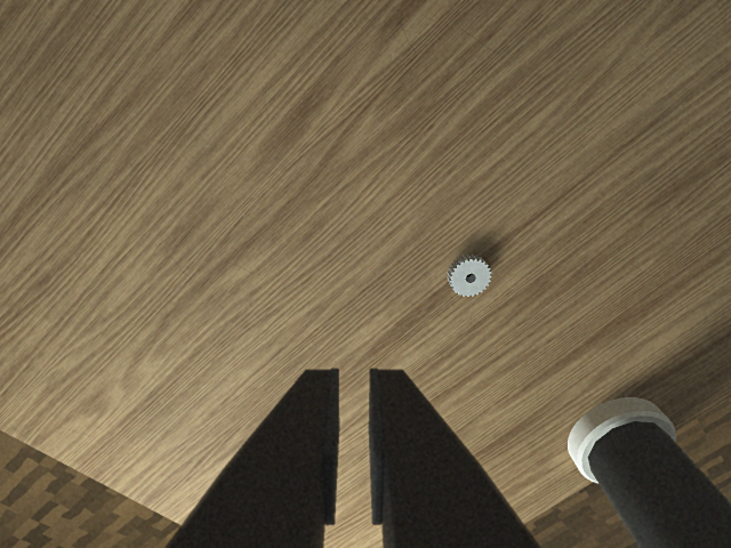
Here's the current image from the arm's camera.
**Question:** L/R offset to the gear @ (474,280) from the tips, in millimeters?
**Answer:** About 86 mm right, I think.

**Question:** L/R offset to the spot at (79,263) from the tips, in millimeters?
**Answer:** About 189 mm left, I think.

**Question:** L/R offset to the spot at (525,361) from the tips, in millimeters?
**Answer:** About 140 mm right, I think.

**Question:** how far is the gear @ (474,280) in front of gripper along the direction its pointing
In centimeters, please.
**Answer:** About 21.1 cm along the axis.

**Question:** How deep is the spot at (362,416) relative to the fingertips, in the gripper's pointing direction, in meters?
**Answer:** Around 0.224 m forward.

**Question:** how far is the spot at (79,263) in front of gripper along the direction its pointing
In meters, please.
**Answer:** Approximately 0.204 m.

